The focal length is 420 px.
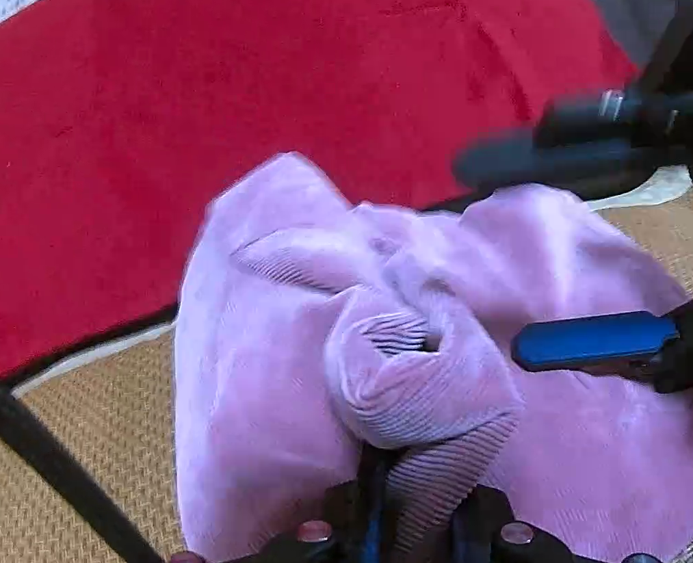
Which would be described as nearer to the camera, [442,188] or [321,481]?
[321,481]

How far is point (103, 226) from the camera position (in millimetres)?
420

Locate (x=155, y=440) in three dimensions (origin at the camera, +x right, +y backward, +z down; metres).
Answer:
(-0.126, -0.235, 0.095)

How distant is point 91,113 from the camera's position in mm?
430

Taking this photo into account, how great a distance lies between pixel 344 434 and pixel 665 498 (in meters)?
0.119

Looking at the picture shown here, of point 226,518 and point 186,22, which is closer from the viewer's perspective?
point 226,518

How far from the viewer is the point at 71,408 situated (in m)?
0.263

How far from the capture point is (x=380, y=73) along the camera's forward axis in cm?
46.7

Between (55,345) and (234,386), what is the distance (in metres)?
0.403

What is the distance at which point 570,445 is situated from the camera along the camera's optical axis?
0.117 m

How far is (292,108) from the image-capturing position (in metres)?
0.456

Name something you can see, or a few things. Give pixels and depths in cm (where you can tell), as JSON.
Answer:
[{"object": "ribbed garment", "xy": [289, 395], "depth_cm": 11.9}, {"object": "woven mat", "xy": [36, 546]}, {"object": "red blanket", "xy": [207, 60], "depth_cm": 45.4}]

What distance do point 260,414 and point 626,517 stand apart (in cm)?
12.6

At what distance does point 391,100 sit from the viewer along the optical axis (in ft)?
1.521

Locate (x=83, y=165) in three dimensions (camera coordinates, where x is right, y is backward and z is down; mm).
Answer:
(-320, -423, -151)

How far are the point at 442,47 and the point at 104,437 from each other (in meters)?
0.548

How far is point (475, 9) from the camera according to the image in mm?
491

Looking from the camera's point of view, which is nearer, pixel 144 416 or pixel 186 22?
pixel 144 416
